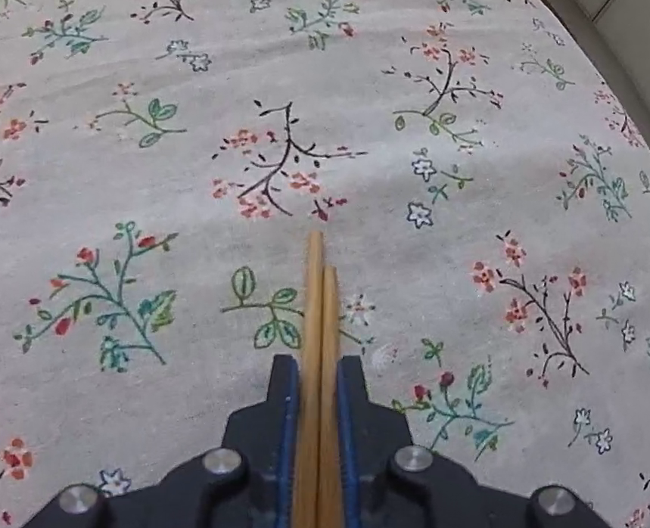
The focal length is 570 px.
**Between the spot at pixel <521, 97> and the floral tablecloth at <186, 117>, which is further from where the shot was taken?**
The spot at pixel <521, 97>.

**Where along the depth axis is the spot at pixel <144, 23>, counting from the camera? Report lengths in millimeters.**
164 mm.

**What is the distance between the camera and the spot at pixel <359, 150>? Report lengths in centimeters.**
15.9 cm.

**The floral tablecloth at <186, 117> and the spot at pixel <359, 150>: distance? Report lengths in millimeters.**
61 mm.

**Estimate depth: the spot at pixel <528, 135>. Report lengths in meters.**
0.179 m.

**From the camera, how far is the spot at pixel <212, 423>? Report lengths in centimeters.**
11.6 cm.

